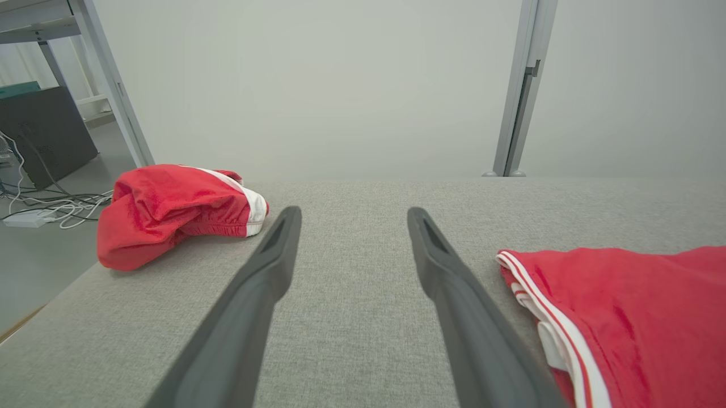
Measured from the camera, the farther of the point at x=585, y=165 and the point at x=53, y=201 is the point at x=53, y=201.
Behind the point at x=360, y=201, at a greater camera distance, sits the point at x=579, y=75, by 21.2 cm.
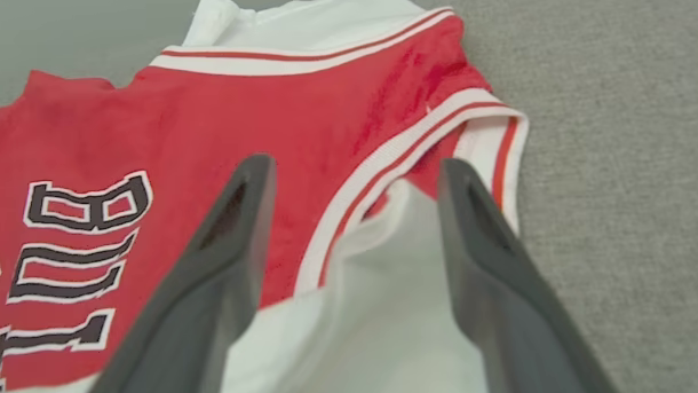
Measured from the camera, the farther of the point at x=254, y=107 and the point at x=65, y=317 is the point at x=254, y=107.
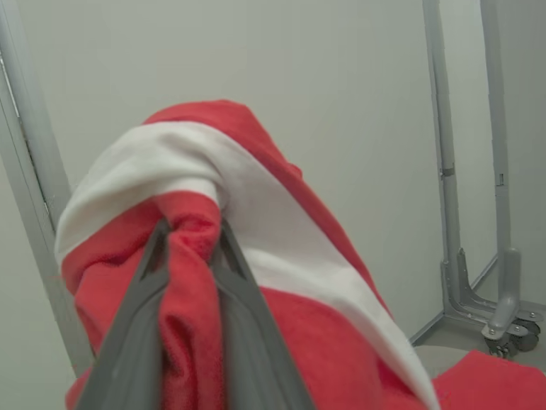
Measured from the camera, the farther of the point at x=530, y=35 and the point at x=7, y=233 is the point at x=530, y=35.
